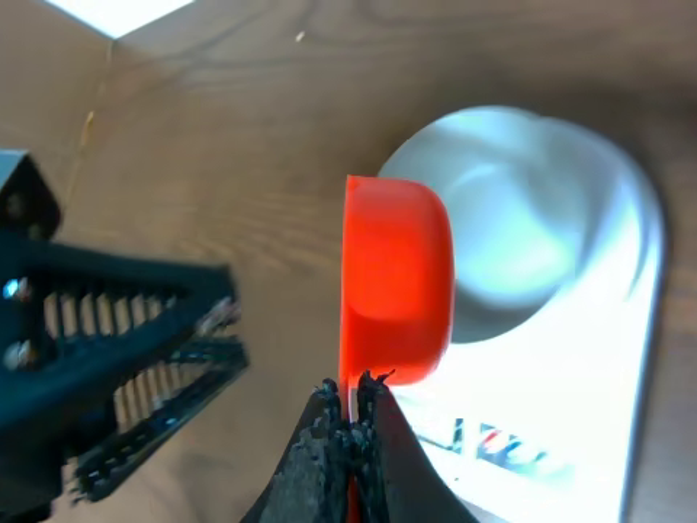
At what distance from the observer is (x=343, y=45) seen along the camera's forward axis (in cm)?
43.3

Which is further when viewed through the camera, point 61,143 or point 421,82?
point 61,143

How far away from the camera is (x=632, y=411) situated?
224 mm

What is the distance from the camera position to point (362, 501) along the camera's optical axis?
6.2cm

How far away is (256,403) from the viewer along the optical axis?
41.3 cm

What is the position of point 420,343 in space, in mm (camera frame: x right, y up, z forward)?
(16, -18, 103)

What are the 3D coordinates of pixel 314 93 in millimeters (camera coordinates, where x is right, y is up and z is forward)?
(-33, 160, 447)

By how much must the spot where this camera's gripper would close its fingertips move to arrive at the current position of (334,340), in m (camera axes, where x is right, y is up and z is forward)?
(-0.009, -0.028, 0.278)

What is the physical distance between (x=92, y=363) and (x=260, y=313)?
307 mm

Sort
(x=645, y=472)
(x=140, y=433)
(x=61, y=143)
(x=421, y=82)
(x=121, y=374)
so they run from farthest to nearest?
1. (x=61, y=143)
2. (x=421, y=82)
3. (x=645, y=472)
4. (x=140, y=433)
5. (x=121, y=374)

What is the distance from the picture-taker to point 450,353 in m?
0.28

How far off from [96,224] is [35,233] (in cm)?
57.0

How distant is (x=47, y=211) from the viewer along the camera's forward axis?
20.5 cm

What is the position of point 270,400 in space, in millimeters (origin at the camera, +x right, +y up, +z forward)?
(-67, -119, 404)

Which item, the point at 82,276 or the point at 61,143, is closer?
the point at 82,276

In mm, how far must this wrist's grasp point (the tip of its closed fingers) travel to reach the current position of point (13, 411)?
81

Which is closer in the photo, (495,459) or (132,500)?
(495,459)

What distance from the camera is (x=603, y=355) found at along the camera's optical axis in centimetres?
23.4

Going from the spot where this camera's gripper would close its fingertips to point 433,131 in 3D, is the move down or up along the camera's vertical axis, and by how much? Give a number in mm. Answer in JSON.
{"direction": "up", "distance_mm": 103}

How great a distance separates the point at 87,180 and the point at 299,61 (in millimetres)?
492

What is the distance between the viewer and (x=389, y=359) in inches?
4.01

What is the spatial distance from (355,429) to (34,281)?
0.11 meters

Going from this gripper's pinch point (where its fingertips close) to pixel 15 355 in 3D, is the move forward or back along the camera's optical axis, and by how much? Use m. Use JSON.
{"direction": "forward", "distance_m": 0.027}

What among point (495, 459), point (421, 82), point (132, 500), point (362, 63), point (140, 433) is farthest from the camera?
point (132, 500)

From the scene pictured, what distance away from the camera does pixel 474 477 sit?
26.9 cm

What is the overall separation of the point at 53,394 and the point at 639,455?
0.26 m

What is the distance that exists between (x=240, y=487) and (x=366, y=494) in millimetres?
392
